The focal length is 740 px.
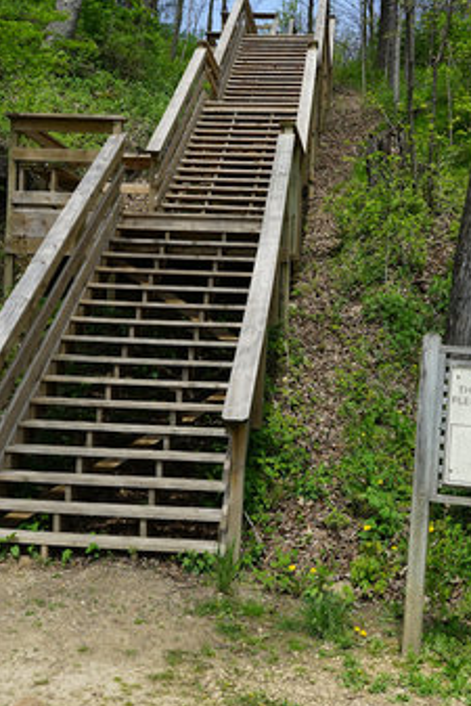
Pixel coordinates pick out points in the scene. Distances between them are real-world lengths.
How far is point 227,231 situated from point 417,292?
2105mm

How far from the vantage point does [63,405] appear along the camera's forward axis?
602cm

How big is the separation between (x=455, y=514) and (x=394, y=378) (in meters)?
1.77

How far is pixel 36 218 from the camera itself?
7.56m

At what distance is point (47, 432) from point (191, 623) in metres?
2.45

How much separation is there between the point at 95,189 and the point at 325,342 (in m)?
2.68

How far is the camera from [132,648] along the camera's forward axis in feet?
13.3

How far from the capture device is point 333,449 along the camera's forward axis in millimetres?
6002

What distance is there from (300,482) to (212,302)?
2.27 meters

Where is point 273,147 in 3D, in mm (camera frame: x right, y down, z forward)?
(553, -2985, 10606)

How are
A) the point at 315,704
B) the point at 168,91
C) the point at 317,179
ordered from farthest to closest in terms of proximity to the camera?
1. the point at 168,91
2. the point at 317,179
3. the point at 315,704

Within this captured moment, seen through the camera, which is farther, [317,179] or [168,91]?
[168,91]

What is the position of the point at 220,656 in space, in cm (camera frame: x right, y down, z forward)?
(-7, 160, 399)

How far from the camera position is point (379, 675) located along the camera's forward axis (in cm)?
384

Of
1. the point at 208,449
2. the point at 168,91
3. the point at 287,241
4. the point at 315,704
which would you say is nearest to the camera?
the point at 315,704

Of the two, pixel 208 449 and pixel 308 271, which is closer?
pixel 208 449

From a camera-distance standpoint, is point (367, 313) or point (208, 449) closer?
point (208, 449)

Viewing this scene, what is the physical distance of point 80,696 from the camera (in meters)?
3.57

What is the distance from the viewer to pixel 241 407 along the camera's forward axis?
4.78 metres

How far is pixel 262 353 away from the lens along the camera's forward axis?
5749mm

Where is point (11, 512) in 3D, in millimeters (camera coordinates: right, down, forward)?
(-1517, 1078, 5193)

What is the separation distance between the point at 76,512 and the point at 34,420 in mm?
990

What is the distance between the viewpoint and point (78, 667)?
3850mm
